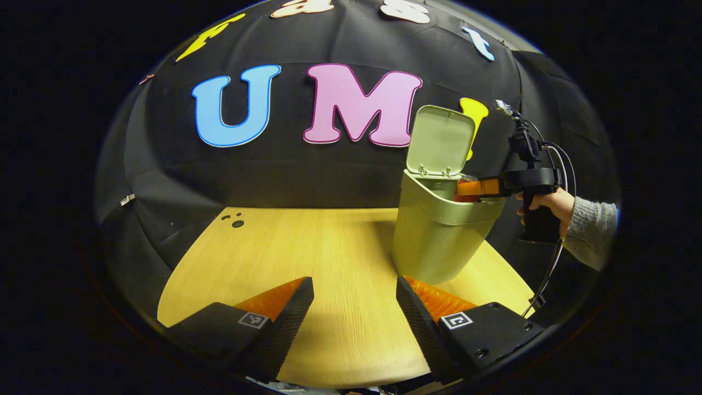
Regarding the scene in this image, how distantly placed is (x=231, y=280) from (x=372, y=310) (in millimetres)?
351

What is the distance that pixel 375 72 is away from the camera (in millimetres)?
392

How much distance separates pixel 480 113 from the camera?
0.472 m

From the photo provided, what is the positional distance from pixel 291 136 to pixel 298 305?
0.506 metres

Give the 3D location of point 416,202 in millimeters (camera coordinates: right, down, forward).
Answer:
(129, 6, 325)

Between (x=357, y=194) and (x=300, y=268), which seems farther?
(x=357, y=194)

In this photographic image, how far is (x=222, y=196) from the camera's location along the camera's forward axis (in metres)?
0.581

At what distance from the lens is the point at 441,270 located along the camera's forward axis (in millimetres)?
325

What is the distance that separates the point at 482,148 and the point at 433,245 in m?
0.622

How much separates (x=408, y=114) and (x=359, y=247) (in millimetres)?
493

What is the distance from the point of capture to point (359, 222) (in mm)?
620

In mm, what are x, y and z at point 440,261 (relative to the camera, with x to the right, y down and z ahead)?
(185, 144, 306)

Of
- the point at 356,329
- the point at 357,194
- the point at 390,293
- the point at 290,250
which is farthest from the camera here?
the point at 357,194

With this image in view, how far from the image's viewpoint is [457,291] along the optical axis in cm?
32.6

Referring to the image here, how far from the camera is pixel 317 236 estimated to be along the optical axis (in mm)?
536

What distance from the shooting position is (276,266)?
402 millimetres

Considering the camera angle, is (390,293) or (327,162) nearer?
(390,293)
